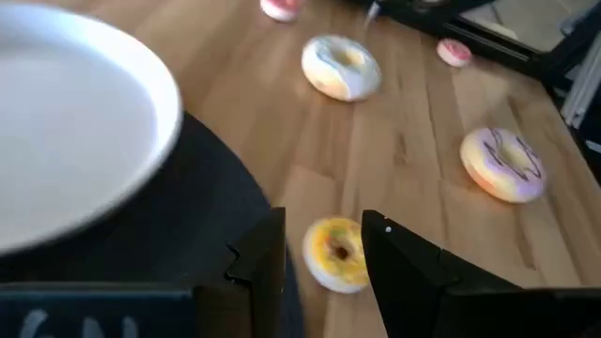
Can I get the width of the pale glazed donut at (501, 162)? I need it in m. Somewhere near 0.082 m.
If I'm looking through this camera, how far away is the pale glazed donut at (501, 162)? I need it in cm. Its depth is about 27.9 cm.
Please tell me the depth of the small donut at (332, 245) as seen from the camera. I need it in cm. Depth: 19.3 cm.
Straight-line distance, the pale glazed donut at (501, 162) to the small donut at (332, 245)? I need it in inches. Somewhere around 7.7 in.
